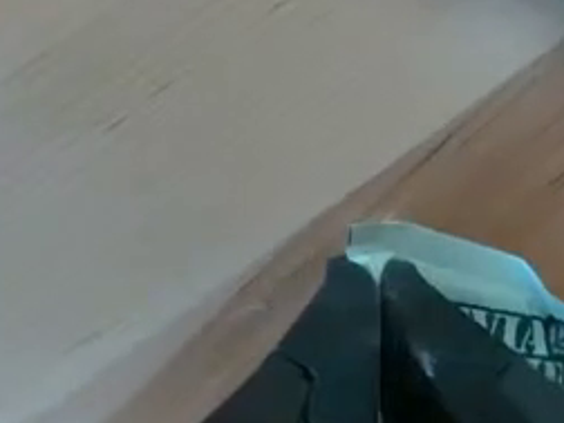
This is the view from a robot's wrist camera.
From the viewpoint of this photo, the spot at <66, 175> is 9.5 centimeters away.
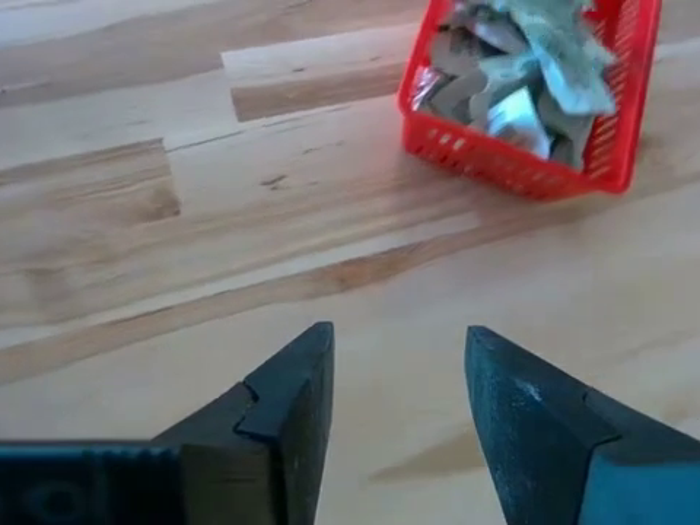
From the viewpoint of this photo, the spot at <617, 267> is 26.4 centimeters away.
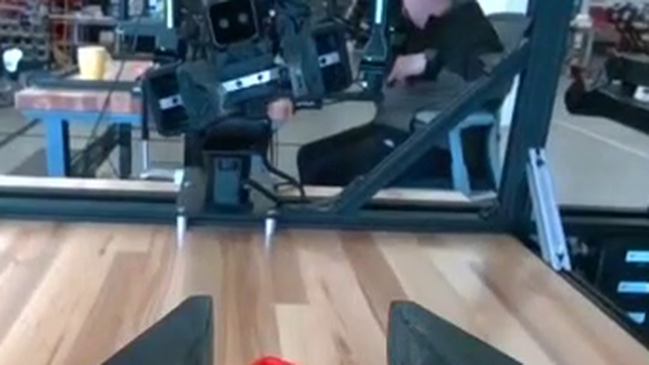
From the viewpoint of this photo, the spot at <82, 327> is 49.0 centimeters away.
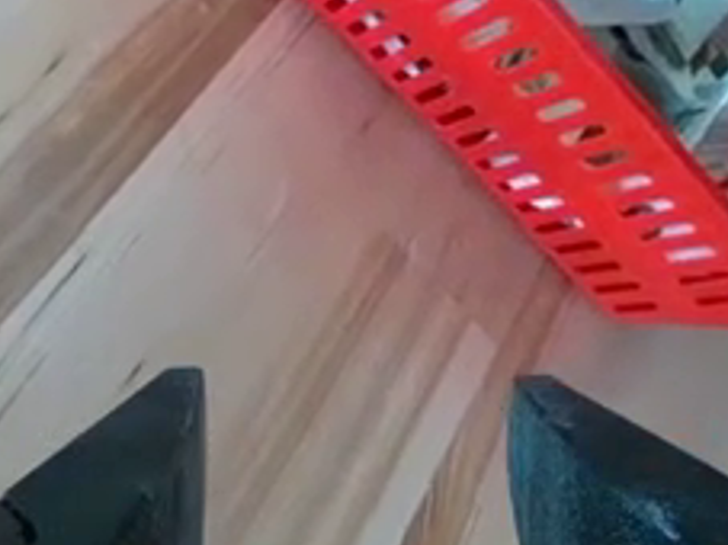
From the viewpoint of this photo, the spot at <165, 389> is 10.1 centimeters away.
